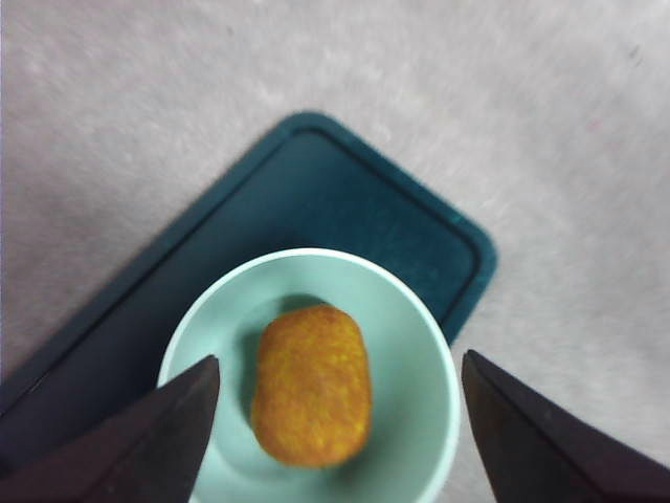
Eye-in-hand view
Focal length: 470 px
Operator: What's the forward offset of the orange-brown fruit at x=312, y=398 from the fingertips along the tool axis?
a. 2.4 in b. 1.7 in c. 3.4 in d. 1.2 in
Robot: a.
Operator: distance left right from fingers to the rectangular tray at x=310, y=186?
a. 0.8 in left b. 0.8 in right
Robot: a.
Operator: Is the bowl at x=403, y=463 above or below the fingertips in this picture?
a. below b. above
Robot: a.
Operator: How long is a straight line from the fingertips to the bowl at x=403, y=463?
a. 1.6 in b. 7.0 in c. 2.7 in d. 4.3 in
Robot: d.
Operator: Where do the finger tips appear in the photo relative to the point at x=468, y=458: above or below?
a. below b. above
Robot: b.
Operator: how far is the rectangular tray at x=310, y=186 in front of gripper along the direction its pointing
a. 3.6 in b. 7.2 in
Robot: b.
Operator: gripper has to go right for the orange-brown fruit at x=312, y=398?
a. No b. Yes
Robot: a.
